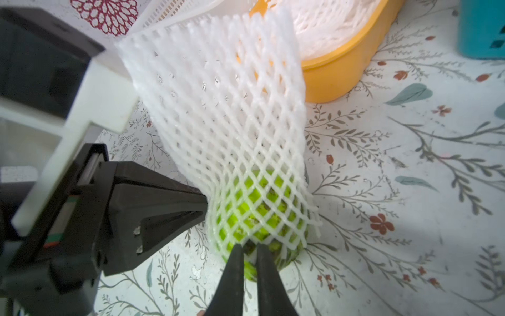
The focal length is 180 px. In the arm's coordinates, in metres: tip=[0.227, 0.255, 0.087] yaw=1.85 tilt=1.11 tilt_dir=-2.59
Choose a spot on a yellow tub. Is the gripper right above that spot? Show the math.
Yellow tub: pixel (334, 71)
Going straight down, the gripper lands at: (293, 263)
Error right in the image ≈ 0.071 m
Error up in the image ≈ 0.134 m
Image right, in the arm's axes = (cos(yaw), sin(yaw)) = (cos(1.85), sin(1.85)) = (-0.276, 0.961)
Image up, in the arm's axes = (-sin(yaw), cos(yaw)) = (-0.961, -0.276)
Move = error right × image right + error up × image up = 0.071 × (-0.276, 0.961) + 0.134 × (-0.961, -0.276) = (-0.148, 0.031) m
Target = tip + move = (0.227, 0.255) + (-0.148, 0.031) = (0.079, 0.286) m
Length of the move = √((-0.148)² + 0.031²) = 0.151 m
Lined up (within 0.02 m)? 0.151 ≥ 0.02, so no
